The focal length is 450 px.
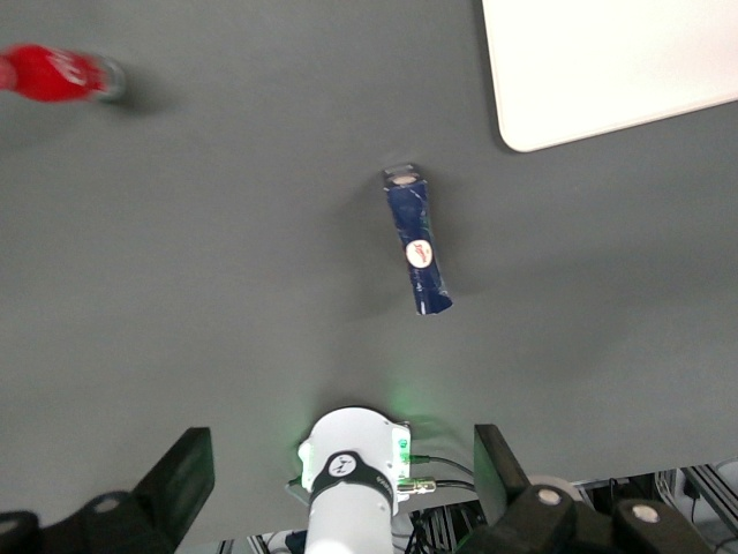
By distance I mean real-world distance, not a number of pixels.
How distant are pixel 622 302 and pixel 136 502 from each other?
0.66 metres

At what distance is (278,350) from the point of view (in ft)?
2.12

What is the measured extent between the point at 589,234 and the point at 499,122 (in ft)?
0.64

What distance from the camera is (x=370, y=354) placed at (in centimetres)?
65.2

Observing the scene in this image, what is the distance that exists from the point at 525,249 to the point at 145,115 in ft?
1.57

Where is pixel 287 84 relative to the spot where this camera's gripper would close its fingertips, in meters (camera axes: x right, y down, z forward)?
(-0.079, -0.266, 0.317)

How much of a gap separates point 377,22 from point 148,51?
239 mm

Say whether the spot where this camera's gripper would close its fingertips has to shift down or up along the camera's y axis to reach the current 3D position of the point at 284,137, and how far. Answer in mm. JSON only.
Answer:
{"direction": "up", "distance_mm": 217}

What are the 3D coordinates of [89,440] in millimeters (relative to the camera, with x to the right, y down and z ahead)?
(-451, 251, 708)

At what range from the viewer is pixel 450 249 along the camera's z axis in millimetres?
578

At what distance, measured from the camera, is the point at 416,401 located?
0.69 meters

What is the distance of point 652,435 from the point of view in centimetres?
74.6

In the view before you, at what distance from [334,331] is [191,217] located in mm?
241

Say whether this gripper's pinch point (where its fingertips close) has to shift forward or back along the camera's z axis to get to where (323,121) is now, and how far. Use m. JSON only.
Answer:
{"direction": "forward", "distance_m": 0.335}

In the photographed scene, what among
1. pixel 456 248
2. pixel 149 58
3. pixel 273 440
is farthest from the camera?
pixel 273 440

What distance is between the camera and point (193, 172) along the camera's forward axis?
0.52 metres

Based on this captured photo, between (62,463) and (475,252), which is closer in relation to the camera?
(475,252)

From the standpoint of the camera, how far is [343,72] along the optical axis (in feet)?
1.56

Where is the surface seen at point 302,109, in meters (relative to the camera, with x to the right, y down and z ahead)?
(-0.077, -0.192, 0.492)

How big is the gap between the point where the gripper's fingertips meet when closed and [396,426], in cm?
55.5

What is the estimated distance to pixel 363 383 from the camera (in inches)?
26.61

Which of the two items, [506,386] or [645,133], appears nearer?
[645,133]

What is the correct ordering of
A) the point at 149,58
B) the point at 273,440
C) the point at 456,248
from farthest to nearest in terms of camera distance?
the point at 273,440, the point at 456,248, the point at 149,58

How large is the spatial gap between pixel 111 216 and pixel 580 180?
57.2 centimetres

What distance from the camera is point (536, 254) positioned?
58.5cm

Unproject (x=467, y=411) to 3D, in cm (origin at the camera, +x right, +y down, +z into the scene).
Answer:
(15.1, 20.3, 70.7)

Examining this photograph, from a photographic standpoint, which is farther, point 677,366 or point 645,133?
point 677,366
